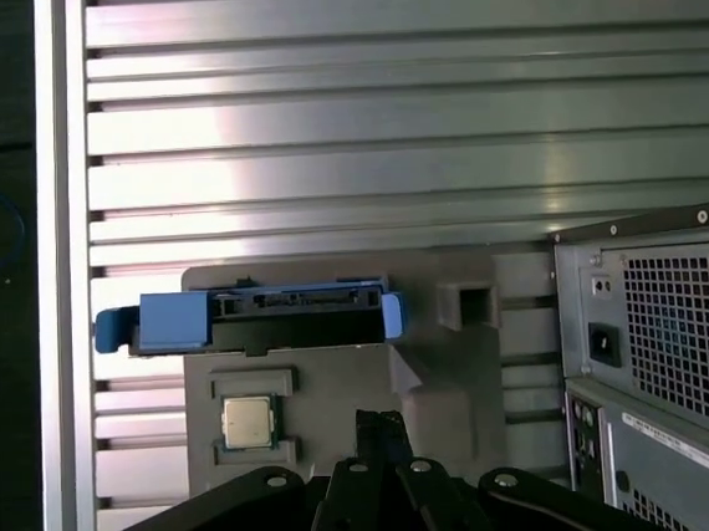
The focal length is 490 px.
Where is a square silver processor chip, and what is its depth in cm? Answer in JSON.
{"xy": [246, 418], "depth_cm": 31.9}
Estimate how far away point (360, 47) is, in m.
0.36
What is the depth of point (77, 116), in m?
0.35
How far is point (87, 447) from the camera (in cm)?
33.5
